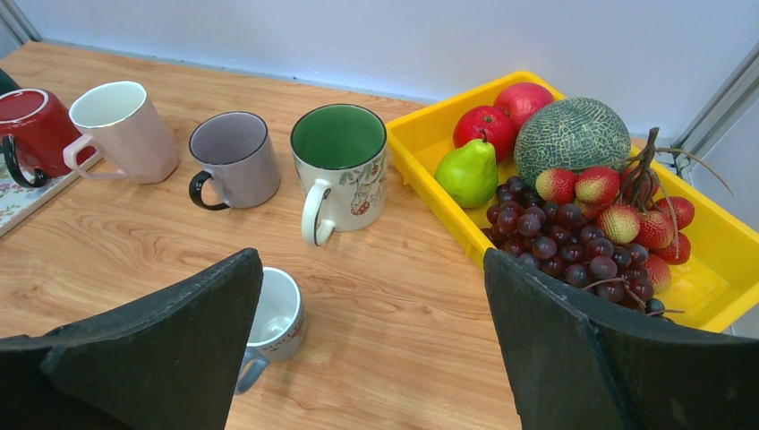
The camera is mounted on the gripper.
the pale pink mug at (x=130, y=139) lateral offset = 27.8 centimetres to the left.
tool tip to the green pear at (x=467, y=169) along axis = 22.9 centimetres.
lateral correction for the netted melon at (x=573, y=136) = Right.
lateral correction for the green pear at (x=467, y=169) = Right.
